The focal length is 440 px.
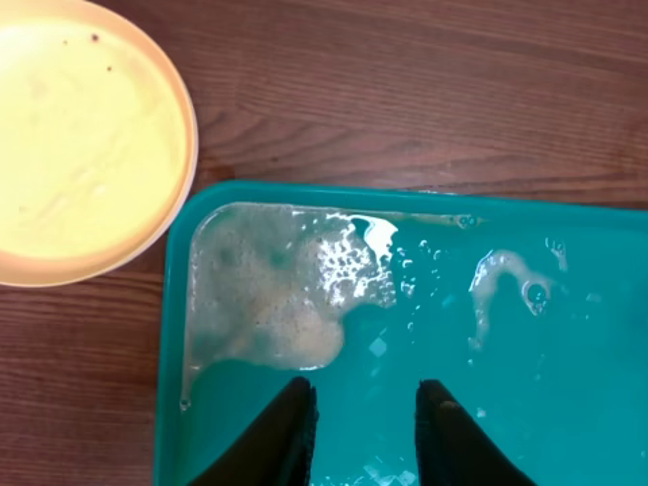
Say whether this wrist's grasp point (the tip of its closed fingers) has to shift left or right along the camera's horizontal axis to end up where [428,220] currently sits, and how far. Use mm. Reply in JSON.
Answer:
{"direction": "right", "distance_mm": 72}

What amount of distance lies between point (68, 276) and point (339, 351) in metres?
0.187

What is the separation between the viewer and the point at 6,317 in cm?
31.7

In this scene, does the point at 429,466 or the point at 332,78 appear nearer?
the point at 429,466

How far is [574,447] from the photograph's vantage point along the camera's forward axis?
33.4 cm

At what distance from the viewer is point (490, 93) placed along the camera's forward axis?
340 millimetres

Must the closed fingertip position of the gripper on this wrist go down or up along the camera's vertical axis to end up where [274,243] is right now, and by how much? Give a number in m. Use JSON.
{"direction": "up", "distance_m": 0.034}

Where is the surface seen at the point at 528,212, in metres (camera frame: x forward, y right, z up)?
(0.328, 0.160, 0.024)

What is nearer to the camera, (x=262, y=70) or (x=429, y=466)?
(x=429, y=466)

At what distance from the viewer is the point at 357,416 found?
0.326 metres

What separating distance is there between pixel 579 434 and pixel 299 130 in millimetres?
329

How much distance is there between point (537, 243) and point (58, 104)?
364mm

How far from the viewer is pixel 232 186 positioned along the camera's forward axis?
12.29 inches

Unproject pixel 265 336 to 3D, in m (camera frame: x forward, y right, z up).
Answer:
(0.322, -0.042, -0.068)

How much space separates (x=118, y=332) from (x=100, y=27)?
207 millimetres

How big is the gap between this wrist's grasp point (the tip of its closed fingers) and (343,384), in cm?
24.2

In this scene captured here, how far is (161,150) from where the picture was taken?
12.29 inches

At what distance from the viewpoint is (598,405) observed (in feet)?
1.103

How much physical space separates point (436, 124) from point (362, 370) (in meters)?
0.198

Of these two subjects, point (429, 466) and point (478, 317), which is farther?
point (478, 317)

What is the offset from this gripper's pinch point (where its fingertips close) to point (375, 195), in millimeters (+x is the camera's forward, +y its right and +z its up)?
(224, 30, 69)

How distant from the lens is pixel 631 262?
33.9 centimetres

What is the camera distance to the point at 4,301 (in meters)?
0.318

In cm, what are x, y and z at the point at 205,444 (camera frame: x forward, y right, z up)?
(31.9, -8.3, -14.3)

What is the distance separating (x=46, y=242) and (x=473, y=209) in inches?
11.81
